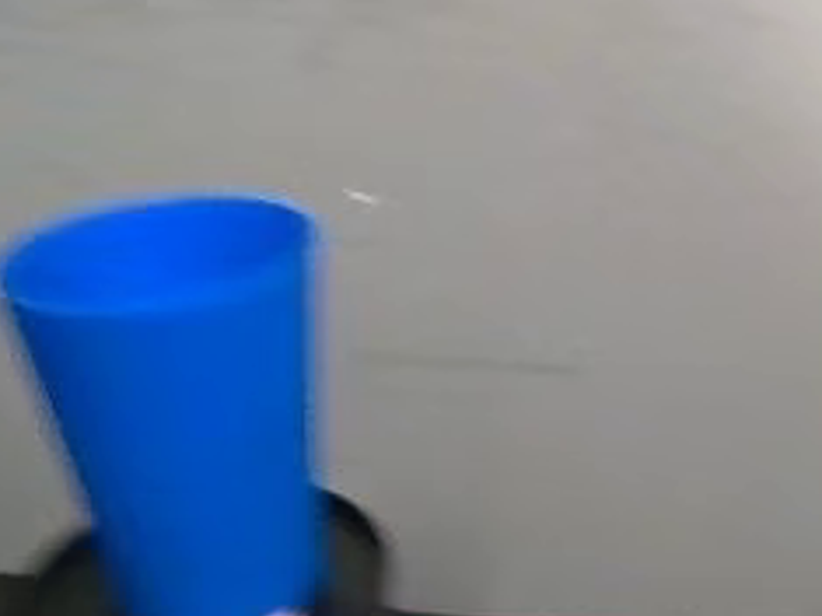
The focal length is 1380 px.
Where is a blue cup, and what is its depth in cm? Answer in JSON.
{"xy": [155, 309], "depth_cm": 24.6}
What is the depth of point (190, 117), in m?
0.680
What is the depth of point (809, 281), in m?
0.653
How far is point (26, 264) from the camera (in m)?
0.277
